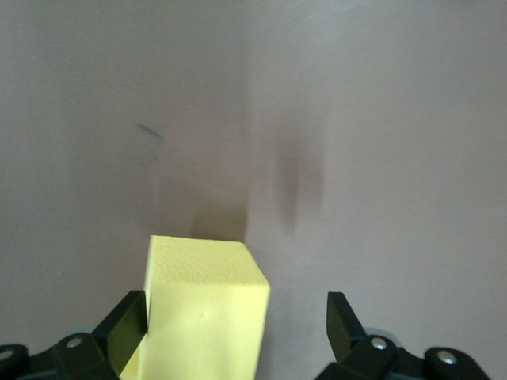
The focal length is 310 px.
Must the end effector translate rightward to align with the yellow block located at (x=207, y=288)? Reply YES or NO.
NO
